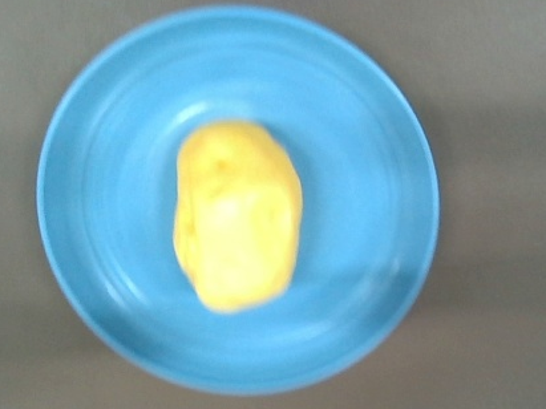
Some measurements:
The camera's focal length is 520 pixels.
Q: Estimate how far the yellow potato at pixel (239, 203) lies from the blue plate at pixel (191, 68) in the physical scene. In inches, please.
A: 3.0in.
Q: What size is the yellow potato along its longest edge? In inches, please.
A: 3.5in.
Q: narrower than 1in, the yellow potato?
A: No.
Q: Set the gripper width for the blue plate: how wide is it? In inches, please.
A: 7.8in.
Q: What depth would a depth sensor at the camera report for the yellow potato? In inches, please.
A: 8.9in.
